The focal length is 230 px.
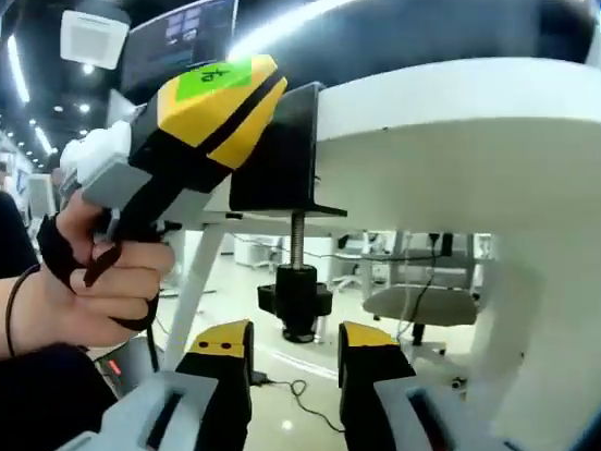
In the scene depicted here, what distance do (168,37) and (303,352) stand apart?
1723mm

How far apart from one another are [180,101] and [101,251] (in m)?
0.091

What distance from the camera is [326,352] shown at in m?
1.199

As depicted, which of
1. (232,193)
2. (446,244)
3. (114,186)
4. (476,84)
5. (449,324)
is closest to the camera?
(476,84)

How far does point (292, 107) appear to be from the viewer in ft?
0.295

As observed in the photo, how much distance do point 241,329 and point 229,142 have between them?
0.082 metres

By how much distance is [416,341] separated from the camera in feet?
2.961

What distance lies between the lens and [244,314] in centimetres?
178.2

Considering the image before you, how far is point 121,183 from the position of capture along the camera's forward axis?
0.255 ft

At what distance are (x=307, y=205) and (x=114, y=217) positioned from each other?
96 millimetres

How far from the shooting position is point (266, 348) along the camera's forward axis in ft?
4.010

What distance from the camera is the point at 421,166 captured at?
0.090 meters

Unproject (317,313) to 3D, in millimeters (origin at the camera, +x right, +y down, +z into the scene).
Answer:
(8, 41, 101)

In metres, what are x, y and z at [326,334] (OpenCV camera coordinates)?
(0.176, 0.755, 1.457)

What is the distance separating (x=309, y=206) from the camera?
0.086 meters

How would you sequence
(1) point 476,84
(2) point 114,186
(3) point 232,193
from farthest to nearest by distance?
1. (3) point 232,193
2. (2) point 114,186
3. (1) point 476,84

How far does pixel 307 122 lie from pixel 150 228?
10.5 cm

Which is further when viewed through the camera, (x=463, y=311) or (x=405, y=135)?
(x=463, y=311)

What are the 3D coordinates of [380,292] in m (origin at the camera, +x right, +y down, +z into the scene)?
(0.363, 0.308, 0.977)

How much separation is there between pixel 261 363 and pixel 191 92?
1.253 metres

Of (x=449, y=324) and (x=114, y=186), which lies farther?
(x=449, y=324)

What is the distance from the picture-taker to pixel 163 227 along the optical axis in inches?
4.73

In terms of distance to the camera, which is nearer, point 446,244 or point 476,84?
point 476,84
